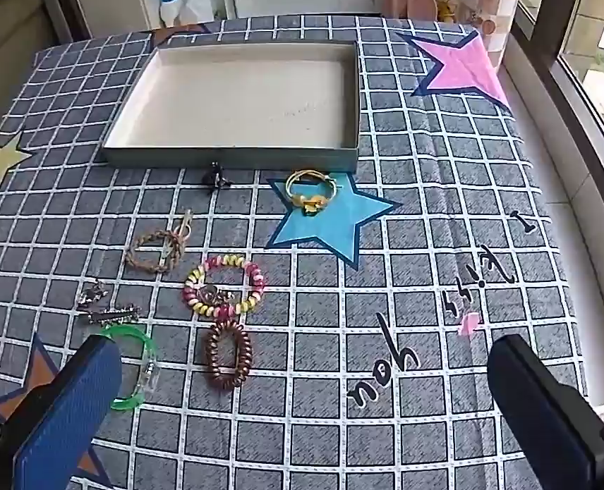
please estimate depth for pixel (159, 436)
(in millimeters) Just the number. 322
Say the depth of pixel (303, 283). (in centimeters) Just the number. 39.1
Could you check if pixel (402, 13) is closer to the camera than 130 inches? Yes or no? yes
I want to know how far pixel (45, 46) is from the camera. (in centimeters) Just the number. 130.0
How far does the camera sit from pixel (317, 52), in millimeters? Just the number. 552
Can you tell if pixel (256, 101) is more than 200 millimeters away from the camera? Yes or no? yes
